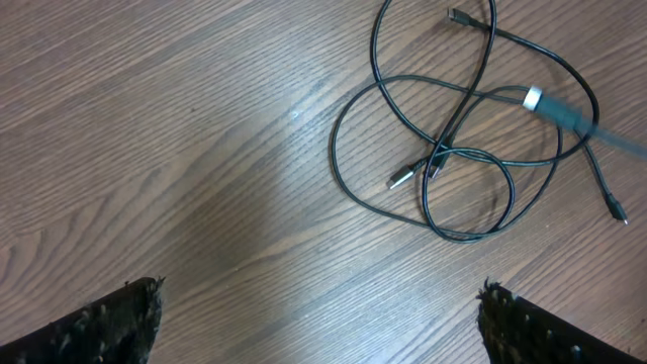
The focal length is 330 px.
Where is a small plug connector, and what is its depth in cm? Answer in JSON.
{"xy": [617, 210], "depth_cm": 36.8}
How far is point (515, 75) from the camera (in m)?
0.350
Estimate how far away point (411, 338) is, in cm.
36.1
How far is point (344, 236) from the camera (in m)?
0.340
